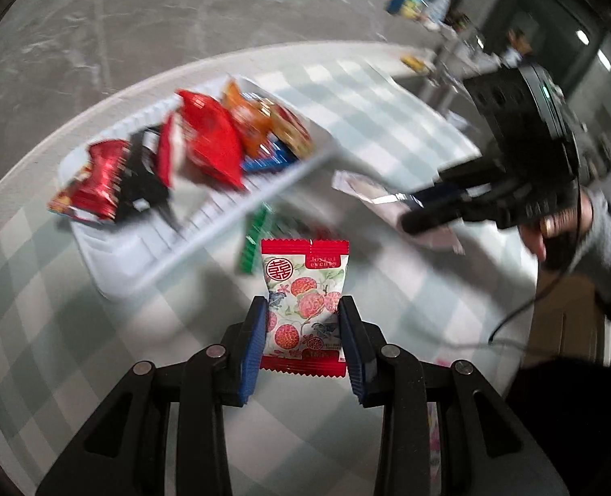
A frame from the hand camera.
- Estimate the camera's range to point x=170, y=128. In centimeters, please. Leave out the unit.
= 23.4
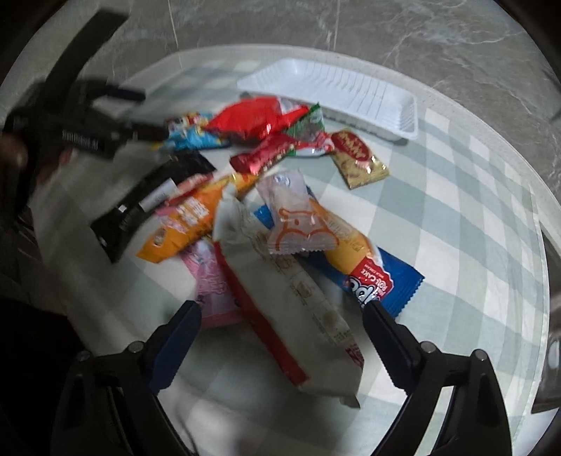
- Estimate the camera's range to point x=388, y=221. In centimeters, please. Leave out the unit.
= 22.2
